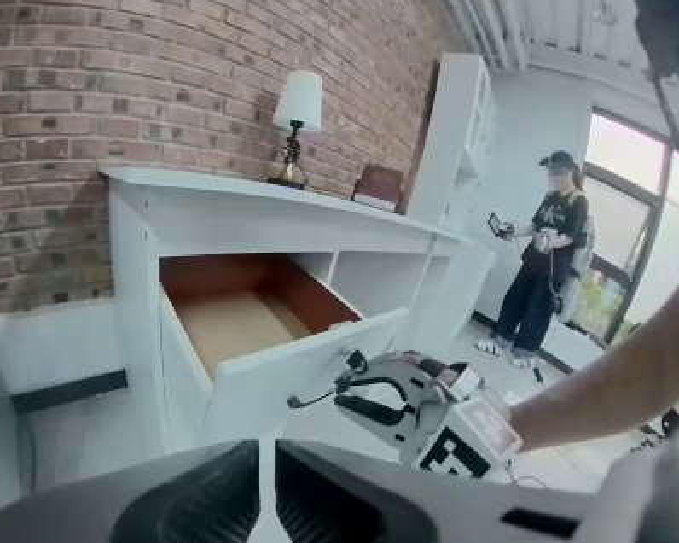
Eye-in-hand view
Which lies at the greater depth: the surface at [495, 304] or the lamp @ [297, 120]? Answer in a sentence.
Given the surface at [495, 304] and the lamp @ [297, 120], the farther one from the lens is the surface at [495, 304].

How much distance lies between the surface at [86, 308] and the lamp @ [297, 120], point to point? Answer in a sentence.
The real-world distance between the surface at [86, 308] and the lamp @ [297, 120] is approximately 86.9 centimetres.

Roughly how much farther back than the surface at [272, 98] is the surface at [398, 176]? Answer in a sentence.
Along the optical axis, the surface at [398, 176] is offset behind the surface at [272, 98] by 25.1 centimetres.

Which is closer to the camera if you compare the surface at [121, 400] and the surface at [272, 338]? Answer in a sentence.
For the surface at [121, 400] versus the surface at [272, 338], closer to the camera is the surface at [272, 338].

